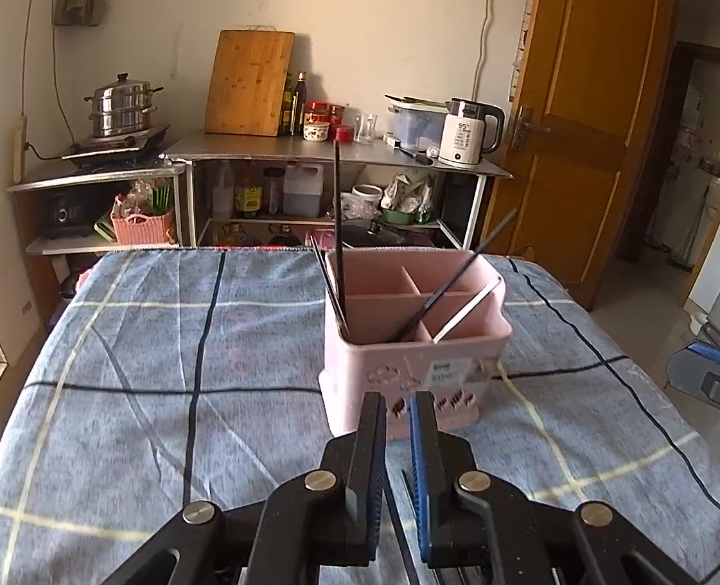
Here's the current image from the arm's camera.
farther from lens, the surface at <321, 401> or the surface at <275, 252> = surface at <275, 252>
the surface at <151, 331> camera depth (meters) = 0.4
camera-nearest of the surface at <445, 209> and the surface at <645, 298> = surface at <445, 209>
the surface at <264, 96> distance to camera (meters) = 1.4
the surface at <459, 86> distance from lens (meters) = 1.6
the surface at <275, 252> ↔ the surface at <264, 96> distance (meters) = 1.1
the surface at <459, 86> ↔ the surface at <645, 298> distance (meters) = 2.0
